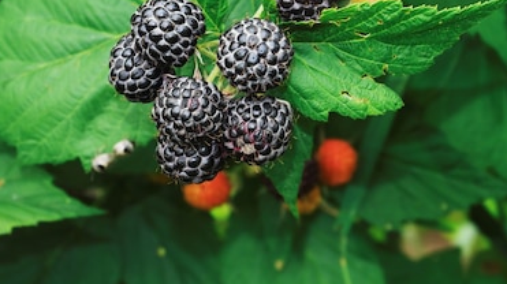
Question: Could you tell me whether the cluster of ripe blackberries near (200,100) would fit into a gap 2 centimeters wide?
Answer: no

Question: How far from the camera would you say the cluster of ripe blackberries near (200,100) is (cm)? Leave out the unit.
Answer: 28.3

